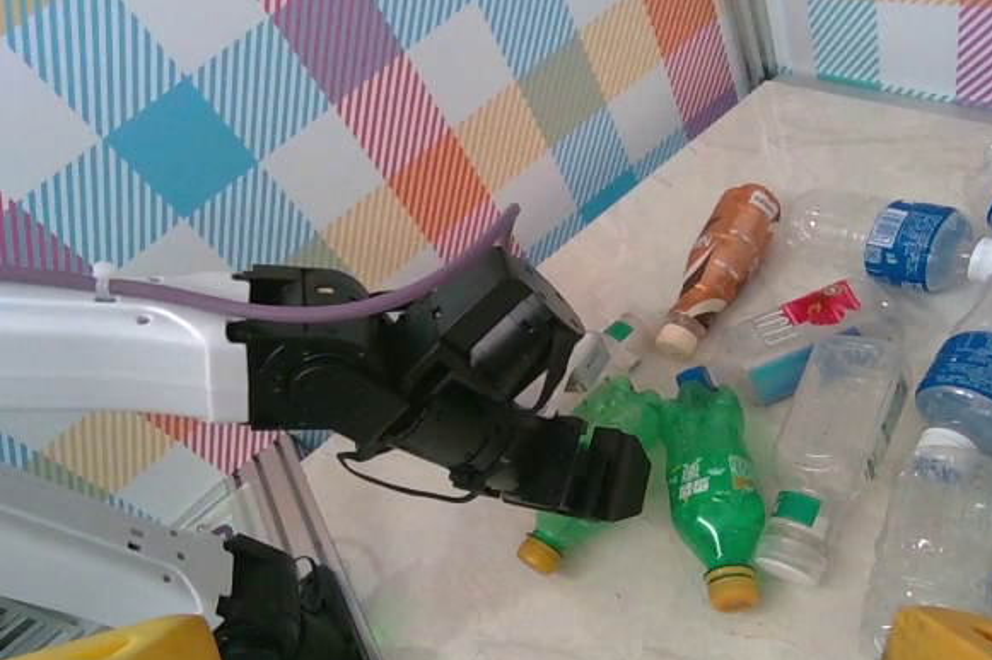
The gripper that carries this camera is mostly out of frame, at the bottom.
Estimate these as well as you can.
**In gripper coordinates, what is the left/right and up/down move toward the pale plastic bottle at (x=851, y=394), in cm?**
right 19.9 centimetres; down 11.7 centimetres

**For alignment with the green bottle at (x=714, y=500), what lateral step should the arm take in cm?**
right 10.9 centimetres

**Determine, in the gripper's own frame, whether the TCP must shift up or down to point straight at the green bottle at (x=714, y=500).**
down

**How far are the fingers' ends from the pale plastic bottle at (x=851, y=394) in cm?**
roughly 39.5 centimetres

